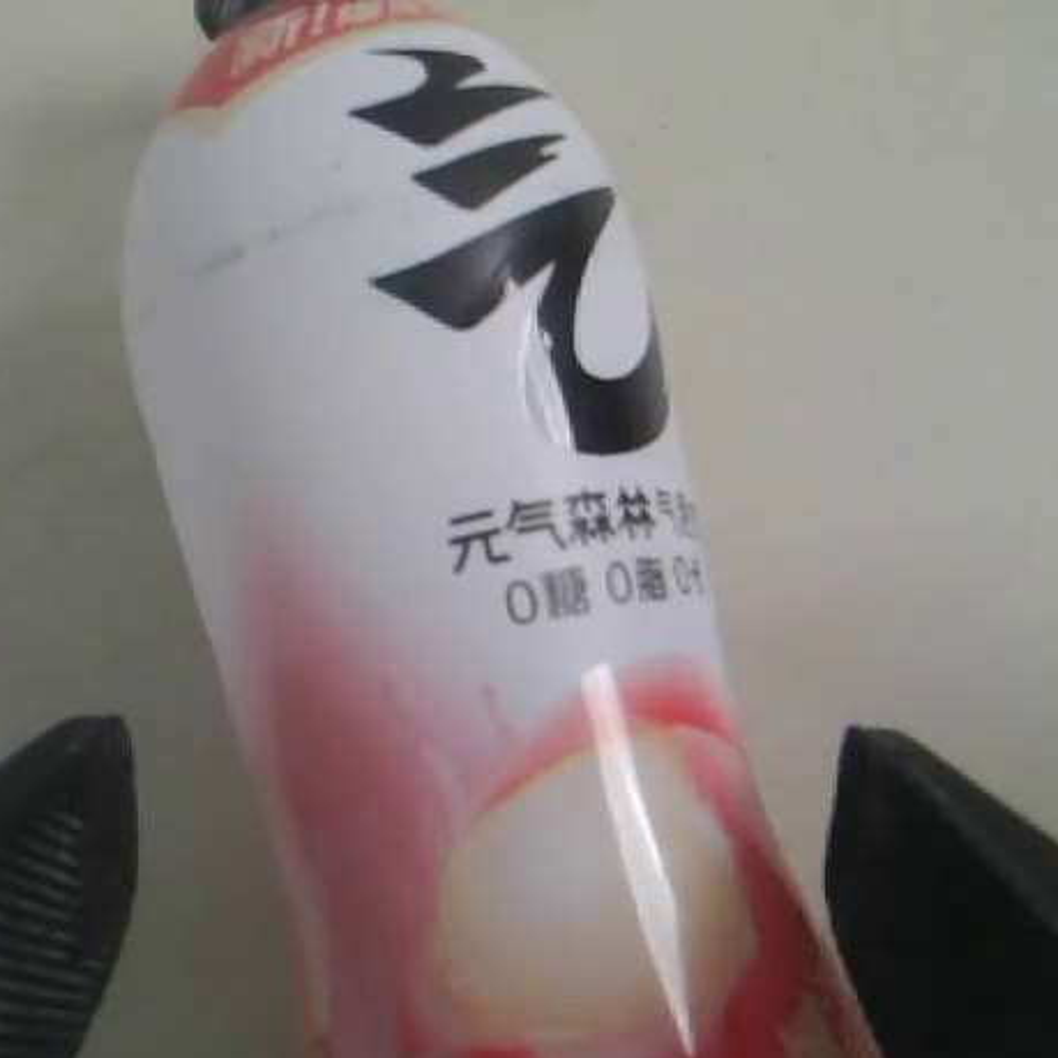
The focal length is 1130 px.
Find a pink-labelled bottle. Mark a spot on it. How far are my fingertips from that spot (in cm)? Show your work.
Where the fingertips would meet: at (500, 804), depth ~ 12.0 cm
Pink-labelled bottle: at (393, 335), depth ~ 11.3 cm
Ahead = object depth - fingertip depth = 11.3 - 12.0 = -0.7 cm
Right of the fingertips ~ -1.1 cm
Down from the fingertips ~ -4.9 cm
Straight-line distance = sqrt(ahead**2 + right**2 + down**2) = sqrt((-0.7)**2 + (-1.1)**2 + (-4.9)**2) = 5.1 cm
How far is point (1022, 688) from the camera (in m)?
0.174
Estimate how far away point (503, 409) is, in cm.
11.4
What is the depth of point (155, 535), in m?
0.179
